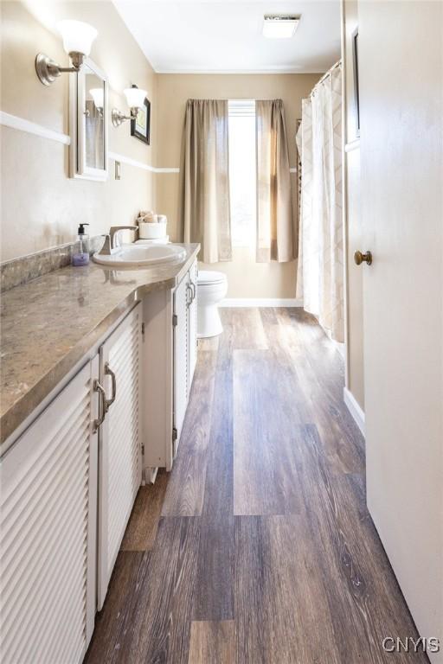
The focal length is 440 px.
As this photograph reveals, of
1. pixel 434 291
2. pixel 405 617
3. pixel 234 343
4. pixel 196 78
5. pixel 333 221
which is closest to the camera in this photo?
pixel 434 291

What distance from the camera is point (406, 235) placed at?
113 cm

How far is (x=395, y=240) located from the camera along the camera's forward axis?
47.4 inches

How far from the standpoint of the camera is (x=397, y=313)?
120 cm

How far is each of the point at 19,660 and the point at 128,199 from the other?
3011 millimetres

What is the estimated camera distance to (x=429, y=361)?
995 mm

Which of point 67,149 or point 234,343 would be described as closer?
point 67,149

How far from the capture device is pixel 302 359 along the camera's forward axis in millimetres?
3254

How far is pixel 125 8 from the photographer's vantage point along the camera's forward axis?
2.94 meters

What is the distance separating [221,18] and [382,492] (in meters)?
3.28

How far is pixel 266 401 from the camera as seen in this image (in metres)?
2.55

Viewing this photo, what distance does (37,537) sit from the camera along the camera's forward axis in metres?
0.73

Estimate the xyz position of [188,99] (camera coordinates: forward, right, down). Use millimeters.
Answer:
(4375, -329, -2291)

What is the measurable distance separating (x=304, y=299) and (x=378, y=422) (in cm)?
280

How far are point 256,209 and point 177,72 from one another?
59.7 inches

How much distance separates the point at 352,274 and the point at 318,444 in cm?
86

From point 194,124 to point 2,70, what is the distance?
3211mm

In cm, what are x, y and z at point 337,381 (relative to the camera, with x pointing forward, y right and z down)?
(282, 74, 32)

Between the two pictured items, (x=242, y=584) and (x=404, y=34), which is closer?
(x=404, y=34)

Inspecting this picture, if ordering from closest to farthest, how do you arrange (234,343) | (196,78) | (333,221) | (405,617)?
(405,617)
(333,221)
(234,343)
(196,78)

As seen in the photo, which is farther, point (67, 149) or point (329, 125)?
point (329, 125)

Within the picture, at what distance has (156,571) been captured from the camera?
52.9 inches

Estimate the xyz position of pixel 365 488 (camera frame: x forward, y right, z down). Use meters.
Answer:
(1.71, 0.56, 0.61)
